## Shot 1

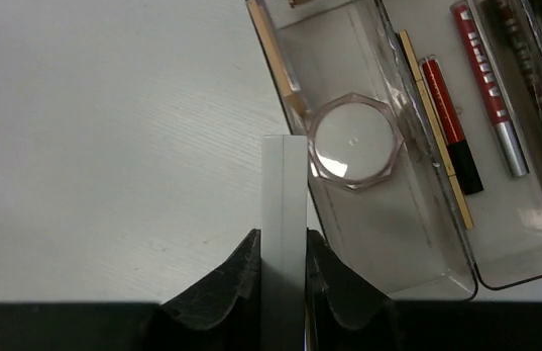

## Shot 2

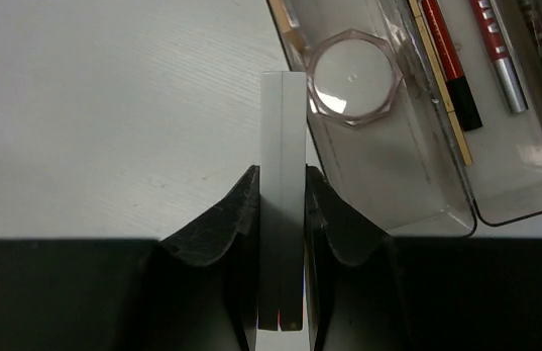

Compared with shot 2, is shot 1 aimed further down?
no

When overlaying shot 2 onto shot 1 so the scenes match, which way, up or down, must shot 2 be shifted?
down

